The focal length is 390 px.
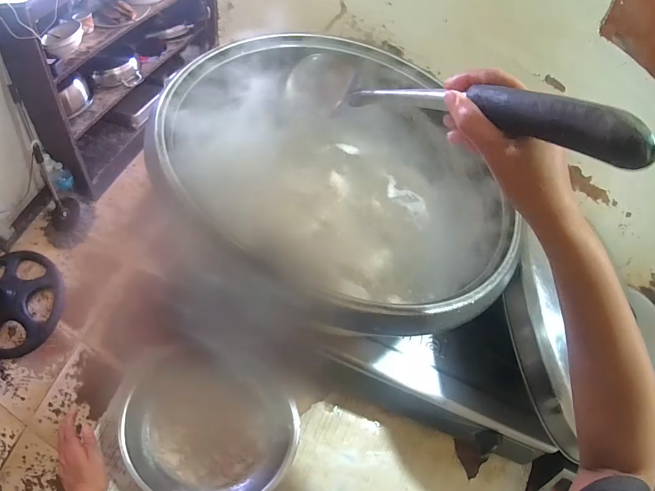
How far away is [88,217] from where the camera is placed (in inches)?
63.13

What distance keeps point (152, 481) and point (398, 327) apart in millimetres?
393

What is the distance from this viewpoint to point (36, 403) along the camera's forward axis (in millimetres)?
1068

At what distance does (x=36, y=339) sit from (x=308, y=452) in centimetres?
129.9

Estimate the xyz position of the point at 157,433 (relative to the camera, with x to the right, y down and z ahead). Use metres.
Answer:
(-0.238, 0.276, 0.484)

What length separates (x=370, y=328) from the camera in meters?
0.343

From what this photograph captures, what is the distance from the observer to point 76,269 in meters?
1.526

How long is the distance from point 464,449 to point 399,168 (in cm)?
47.4

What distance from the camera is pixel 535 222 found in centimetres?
24.3

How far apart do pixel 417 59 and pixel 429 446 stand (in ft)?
2.099

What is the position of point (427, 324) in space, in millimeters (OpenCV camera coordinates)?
(97, 70, 357)

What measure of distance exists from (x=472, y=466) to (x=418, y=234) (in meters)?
0.412

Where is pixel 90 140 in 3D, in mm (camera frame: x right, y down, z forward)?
(-1130, -565, 1640)

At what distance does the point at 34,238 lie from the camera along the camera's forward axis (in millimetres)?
1452

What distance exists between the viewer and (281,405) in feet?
1.820

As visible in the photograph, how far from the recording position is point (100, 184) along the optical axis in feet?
5.245

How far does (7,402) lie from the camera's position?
101.9 cm

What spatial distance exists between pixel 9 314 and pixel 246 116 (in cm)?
140.9
